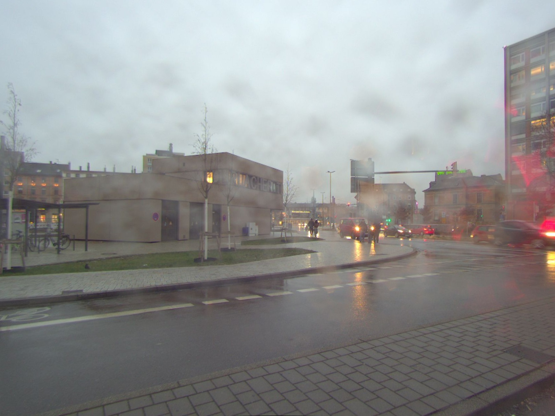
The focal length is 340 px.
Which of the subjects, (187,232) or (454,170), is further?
(454,170)

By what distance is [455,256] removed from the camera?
5728cm

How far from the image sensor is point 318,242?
22.6 meters

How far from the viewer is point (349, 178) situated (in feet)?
85.6

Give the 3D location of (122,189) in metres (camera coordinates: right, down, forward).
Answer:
(-10.91, -1.22, 24.01)

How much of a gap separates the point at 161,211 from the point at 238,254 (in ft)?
36.6

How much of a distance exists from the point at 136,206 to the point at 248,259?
1360cm

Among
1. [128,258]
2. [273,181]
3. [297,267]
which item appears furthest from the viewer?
[273,181]

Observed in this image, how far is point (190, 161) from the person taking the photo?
32830 millimetres

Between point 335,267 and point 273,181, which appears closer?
point 335,267

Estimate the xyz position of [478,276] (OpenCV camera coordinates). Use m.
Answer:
(5.01, 1.64, 8.52)

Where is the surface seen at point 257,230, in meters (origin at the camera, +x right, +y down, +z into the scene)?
(-2.18, 2.35, 36.88)

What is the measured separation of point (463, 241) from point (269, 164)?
124 ft

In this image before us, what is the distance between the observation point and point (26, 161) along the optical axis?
11356 millimetres

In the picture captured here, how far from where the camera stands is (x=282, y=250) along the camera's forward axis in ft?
53.5

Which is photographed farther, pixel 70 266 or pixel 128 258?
pixel 128 258

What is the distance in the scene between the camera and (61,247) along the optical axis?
18563 mm

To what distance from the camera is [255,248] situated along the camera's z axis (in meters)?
18.7

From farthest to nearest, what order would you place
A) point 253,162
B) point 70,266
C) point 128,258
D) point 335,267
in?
point 253,162
point 128,258
point 70,266
point 335,267

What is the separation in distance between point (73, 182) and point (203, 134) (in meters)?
18.0

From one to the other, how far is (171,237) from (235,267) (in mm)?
16092

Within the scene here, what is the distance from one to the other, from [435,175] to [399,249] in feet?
160

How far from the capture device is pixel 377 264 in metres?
11.1
